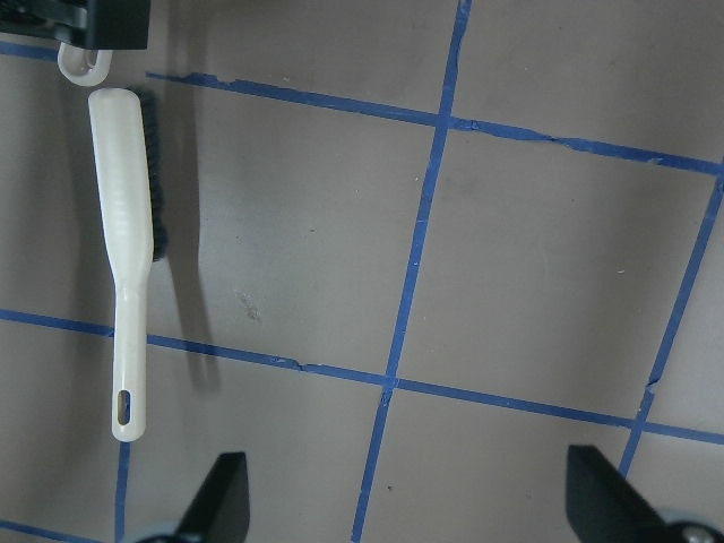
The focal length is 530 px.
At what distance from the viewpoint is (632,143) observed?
0.436 metres

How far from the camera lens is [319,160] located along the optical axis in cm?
45.1

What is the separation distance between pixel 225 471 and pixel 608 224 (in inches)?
16.27

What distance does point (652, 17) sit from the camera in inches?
16.20

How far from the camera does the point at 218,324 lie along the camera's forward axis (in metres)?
0.492

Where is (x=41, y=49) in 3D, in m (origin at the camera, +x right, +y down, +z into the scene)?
(-0.271, -0.187, 0.439)

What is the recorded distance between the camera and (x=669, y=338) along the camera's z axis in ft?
1.561

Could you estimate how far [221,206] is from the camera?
1.525ft

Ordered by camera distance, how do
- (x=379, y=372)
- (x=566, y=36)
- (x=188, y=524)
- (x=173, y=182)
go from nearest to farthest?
(x=188, y=524)
(x=566, y=36)
(x=173, y=182)
(x=379, y=372)

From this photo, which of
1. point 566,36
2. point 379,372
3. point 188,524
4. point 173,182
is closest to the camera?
point 188,524

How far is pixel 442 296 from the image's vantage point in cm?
47.6

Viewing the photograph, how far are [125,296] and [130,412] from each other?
97mm

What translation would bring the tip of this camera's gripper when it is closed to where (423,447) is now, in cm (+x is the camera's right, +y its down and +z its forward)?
(4.6, 11.4, 35.4)

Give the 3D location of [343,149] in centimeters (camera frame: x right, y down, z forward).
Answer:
(-1.8, -10.4, 44.8)

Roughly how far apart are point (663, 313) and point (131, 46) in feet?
1.527

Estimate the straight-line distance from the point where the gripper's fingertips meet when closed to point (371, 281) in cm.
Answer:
31.9

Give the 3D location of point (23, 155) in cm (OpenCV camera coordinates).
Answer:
(-30.1, -10.2, 46.2)

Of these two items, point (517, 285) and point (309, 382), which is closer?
point (517, 285)

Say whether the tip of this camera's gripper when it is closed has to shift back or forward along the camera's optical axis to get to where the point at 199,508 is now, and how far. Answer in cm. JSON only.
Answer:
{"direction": "back", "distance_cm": 4.4}

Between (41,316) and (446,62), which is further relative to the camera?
(41,316)

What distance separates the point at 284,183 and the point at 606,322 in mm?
314

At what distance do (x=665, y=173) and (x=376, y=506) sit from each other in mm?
411

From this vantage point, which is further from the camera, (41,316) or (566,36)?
(41,316)

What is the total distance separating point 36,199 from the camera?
471 mm

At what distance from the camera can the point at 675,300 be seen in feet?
1.532

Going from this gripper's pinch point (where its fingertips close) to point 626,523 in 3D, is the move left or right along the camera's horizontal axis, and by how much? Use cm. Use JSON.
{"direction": "right", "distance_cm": 4.4}

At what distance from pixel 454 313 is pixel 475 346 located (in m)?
0.038
